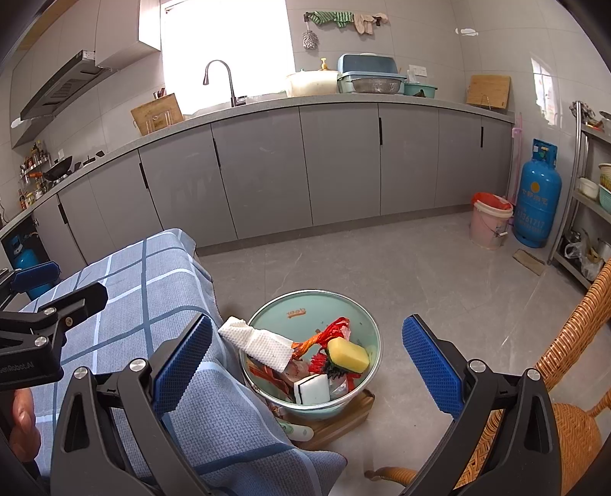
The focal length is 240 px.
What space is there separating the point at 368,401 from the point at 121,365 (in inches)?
18.70

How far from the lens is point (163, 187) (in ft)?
3.460

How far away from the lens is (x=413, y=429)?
45.0cm

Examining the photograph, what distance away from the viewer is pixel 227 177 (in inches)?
43.26

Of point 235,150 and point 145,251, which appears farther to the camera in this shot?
point 235,150

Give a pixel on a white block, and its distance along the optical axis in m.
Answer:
(311,390), 0.326 m

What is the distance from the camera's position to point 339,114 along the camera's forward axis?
1009mm

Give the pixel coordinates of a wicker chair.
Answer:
[576,428]

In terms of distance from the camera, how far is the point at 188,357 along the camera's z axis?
7.7cm

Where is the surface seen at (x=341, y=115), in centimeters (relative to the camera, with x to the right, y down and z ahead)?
(17.3, -64.3, 101.4)

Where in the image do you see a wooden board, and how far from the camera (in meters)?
(344,418), 0.408 meters

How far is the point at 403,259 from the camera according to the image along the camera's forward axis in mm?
1096

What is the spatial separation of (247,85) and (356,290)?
145.9 centimetres

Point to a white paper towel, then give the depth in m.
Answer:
(260, 342), 0.308 m

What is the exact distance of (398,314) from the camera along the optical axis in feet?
2.718

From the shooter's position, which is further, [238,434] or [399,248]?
[399,248]

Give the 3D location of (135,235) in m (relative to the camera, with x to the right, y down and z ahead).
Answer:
(-1.020, -0.079, 1.153)

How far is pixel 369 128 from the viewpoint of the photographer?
105.9 cm

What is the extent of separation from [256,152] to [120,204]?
0.853 meters

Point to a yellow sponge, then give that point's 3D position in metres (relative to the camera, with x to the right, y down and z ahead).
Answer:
(348, 355), at (0.068, 0.171, 0.345)

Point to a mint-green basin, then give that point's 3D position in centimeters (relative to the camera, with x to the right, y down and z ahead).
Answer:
(302, 309), at (-0.6, 11.8, 44.2)

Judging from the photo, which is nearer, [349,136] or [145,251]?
[145,251]

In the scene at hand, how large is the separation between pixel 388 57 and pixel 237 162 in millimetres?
1222
